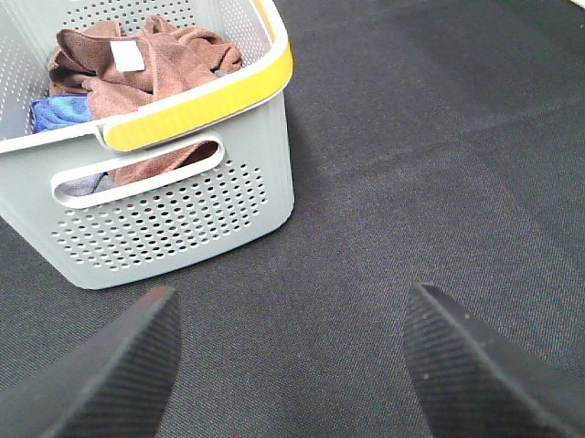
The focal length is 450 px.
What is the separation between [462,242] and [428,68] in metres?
0.279

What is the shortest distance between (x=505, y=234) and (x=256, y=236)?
0.232m

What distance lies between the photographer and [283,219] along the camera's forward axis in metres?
0.439

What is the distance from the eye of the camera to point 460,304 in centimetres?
38.0

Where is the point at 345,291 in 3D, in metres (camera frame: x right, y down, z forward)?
(0.048, 0.082, 0.399)

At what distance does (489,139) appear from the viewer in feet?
1.651

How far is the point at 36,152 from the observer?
28.4cm

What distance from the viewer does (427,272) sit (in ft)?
1.323

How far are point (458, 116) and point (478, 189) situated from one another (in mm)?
115

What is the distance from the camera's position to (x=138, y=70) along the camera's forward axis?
0.469m

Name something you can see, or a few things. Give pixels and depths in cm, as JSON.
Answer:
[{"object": "blue cloth", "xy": [59, 111], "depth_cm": 48.1}, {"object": "crumpled brown cloth towel", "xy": [156, 59], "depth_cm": 46.4}, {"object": "small white label", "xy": [129, 57], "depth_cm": 46.8}]

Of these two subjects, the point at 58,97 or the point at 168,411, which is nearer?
the point at 168,411

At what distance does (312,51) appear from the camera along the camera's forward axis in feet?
2.159

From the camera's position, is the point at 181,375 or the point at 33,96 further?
the point at 33,96

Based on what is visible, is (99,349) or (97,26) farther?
(97,26)

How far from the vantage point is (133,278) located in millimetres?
417

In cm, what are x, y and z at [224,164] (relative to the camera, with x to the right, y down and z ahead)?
(-5.1, -2.6, 34.5)

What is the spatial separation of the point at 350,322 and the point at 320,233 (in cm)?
9.7
